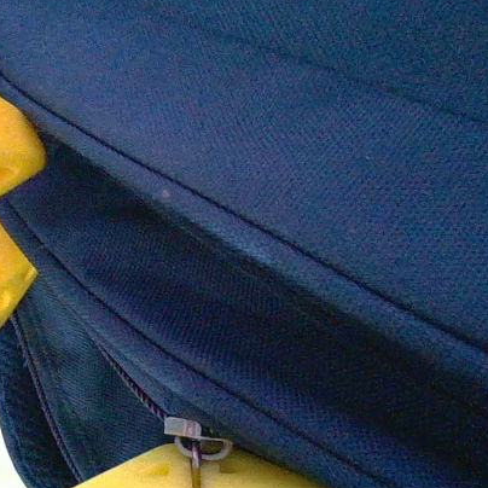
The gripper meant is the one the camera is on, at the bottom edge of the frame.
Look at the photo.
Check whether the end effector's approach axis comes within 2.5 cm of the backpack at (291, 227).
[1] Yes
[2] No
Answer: [2] No
